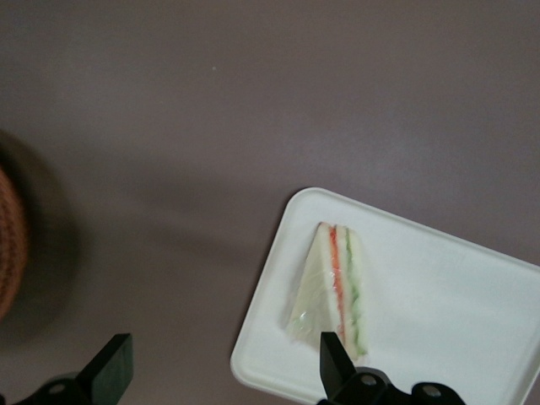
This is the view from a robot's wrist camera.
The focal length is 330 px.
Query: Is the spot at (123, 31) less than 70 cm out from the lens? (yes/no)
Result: yes
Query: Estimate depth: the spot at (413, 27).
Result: 37.2 cm
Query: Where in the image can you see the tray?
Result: (439, 312)
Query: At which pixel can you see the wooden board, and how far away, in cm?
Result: not visible
